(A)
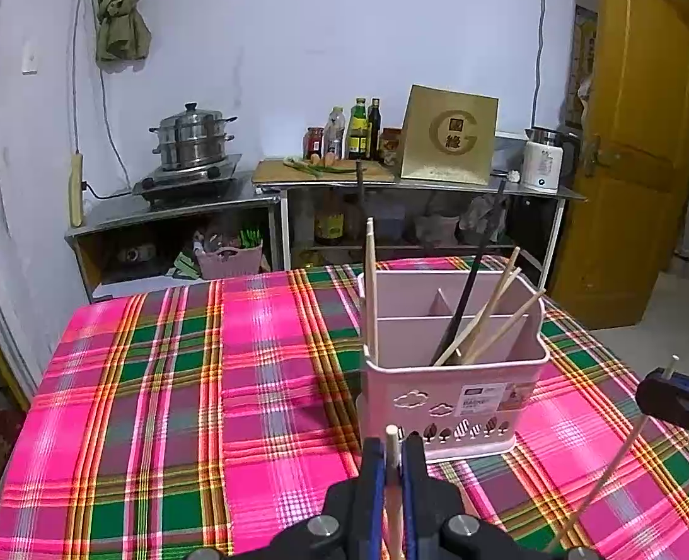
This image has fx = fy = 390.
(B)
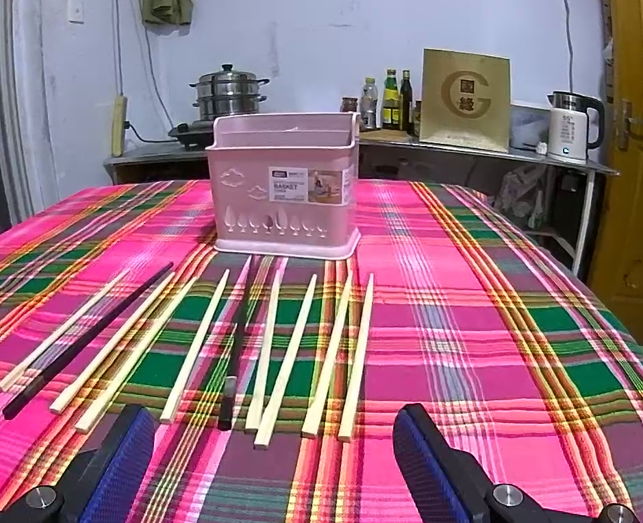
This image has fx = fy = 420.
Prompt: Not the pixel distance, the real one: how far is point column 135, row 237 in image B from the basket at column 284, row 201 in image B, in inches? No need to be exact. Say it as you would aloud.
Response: Eight inches

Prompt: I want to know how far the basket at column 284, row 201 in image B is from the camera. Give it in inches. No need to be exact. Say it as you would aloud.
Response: Sixteen inches

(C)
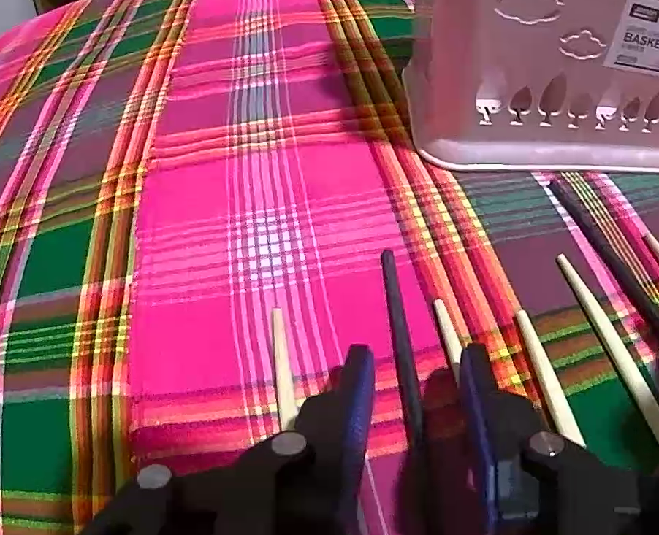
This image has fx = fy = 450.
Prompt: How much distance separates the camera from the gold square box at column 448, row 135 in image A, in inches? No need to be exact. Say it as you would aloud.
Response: Forty-five inches

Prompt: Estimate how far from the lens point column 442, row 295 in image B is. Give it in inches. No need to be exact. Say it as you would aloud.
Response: Fourteen inches

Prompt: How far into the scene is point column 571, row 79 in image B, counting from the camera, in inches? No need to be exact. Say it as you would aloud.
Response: Fifty-eight inches

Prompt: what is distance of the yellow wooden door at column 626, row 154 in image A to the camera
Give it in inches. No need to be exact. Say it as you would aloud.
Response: Fifty inches

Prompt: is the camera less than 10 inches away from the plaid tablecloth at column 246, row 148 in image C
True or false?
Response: True

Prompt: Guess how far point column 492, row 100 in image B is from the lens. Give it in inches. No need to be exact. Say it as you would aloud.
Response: Forty-seven inches

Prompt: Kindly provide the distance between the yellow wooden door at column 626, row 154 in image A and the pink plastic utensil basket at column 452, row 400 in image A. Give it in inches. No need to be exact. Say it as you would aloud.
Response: Sixty-four inches

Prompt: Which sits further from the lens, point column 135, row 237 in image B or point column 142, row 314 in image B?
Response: Point column 135, row 237 in image B

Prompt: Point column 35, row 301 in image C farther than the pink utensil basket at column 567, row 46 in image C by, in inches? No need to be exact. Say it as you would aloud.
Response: One inch

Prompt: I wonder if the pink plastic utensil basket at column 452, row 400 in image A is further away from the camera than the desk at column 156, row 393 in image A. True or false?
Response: False

